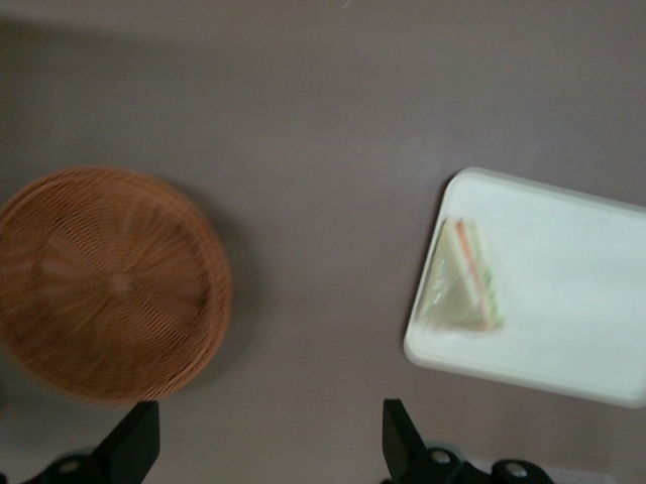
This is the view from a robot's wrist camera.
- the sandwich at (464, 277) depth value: 20.5 inches
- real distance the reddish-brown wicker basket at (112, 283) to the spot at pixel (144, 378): 5.0 inches
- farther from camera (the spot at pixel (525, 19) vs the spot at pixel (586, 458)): the spot at pixel (586, 458)
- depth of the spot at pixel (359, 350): 21.0 inches
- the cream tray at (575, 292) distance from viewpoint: 20.9 inches
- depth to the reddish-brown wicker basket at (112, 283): 19.6 inches
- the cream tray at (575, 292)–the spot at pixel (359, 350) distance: 12.0 inches
